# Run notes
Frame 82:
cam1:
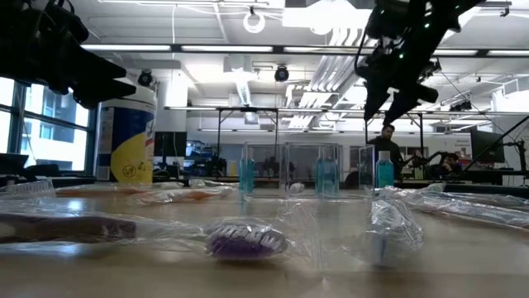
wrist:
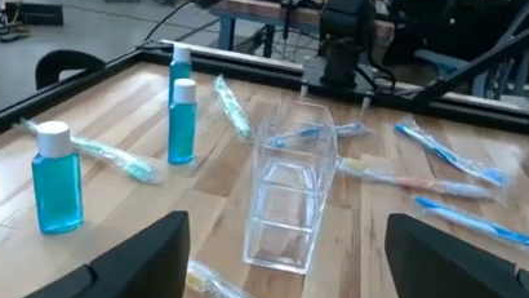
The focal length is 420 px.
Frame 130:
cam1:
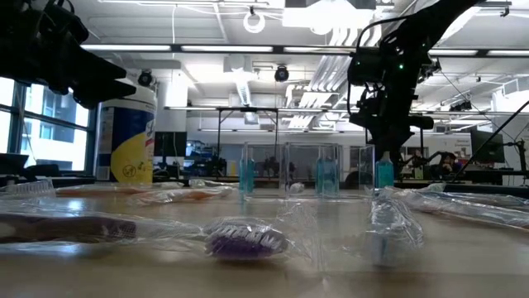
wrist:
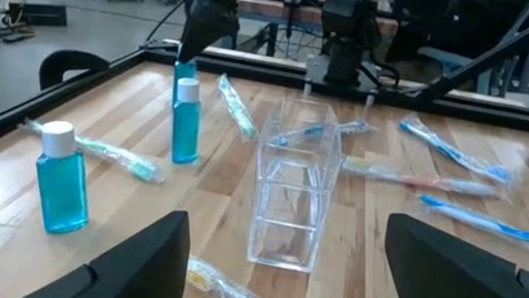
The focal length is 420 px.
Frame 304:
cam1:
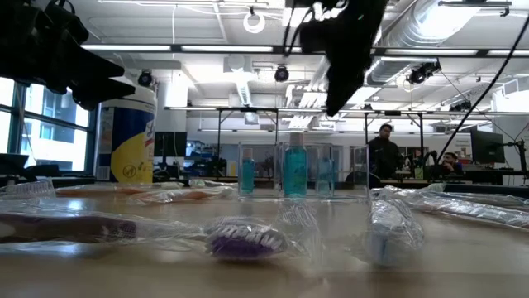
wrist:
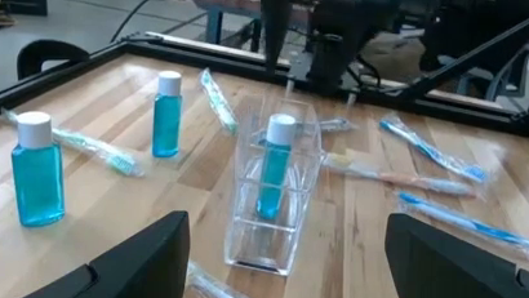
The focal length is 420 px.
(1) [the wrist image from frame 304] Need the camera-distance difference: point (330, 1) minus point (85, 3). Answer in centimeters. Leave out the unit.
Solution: -448.4
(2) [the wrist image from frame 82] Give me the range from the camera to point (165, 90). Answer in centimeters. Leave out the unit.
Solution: 66.0
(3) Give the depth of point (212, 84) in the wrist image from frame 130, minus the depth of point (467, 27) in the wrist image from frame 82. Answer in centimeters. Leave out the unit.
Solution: -101.1
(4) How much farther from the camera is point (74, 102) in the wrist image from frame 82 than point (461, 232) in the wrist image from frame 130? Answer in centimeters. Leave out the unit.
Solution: 16.4
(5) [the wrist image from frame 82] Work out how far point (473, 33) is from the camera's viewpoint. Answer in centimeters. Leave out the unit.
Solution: 173.3
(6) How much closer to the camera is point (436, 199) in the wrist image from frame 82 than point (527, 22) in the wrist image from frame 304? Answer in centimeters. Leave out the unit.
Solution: 18.3
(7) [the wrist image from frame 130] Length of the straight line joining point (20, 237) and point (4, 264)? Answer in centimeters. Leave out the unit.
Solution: 2.9
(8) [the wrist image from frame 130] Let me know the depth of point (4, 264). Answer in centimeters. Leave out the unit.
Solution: 29.6
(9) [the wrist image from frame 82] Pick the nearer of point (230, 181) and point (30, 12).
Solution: point (230, 181)
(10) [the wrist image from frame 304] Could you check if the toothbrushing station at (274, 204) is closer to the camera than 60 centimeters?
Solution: yes
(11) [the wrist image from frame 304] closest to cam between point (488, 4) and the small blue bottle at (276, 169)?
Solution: small blue bottle at (276, 169)
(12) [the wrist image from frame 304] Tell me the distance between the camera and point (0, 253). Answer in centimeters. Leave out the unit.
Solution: 29.4
